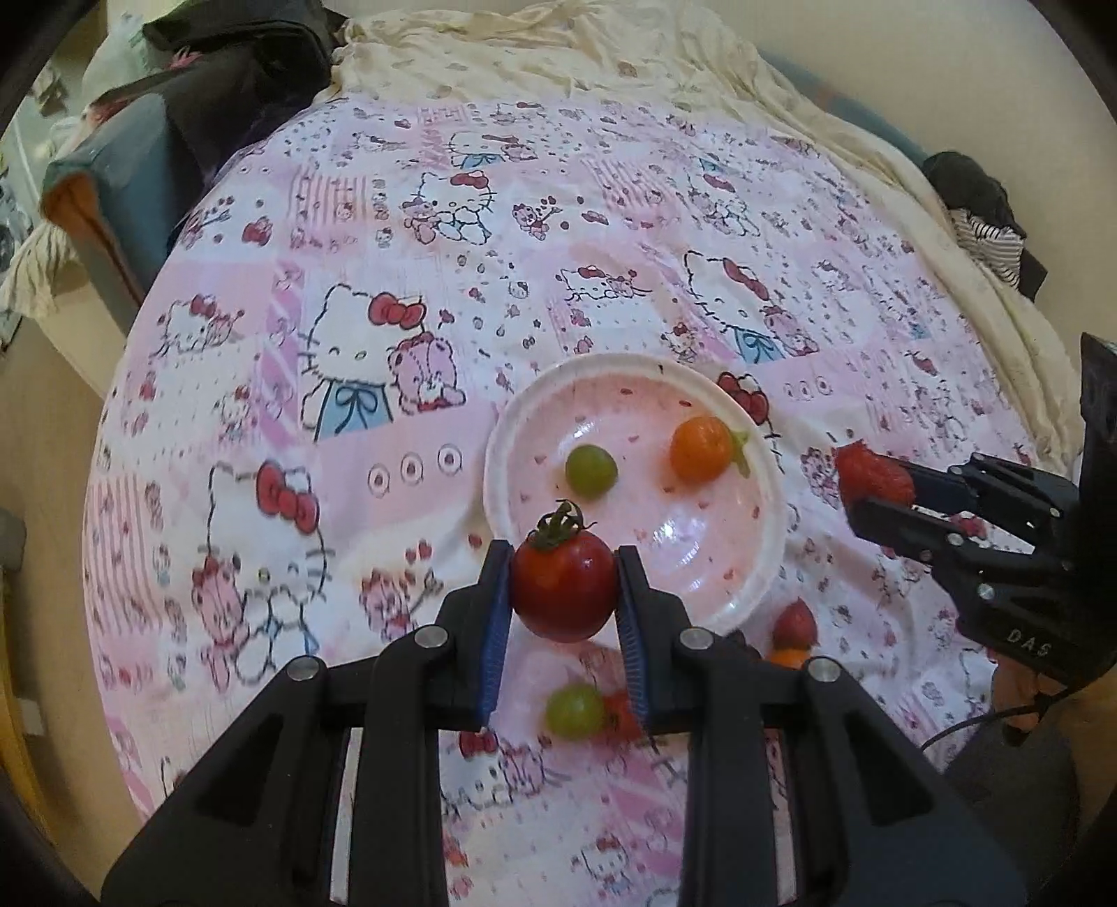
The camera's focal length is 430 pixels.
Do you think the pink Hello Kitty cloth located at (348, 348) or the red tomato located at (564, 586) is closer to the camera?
The red tomato.
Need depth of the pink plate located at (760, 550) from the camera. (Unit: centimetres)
Somewhere near 25.1 centimetres.
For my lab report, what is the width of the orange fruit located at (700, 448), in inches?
1.7 inches
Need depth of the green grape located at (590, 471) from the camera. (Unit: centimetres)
Roughly 25.0 centimetres from the viewpoint.
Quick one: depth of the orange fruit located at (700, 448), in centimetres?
26.2 centimetres from the camera.
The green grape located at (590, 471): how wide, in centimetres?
Somewhere near 3.1 centimetres.
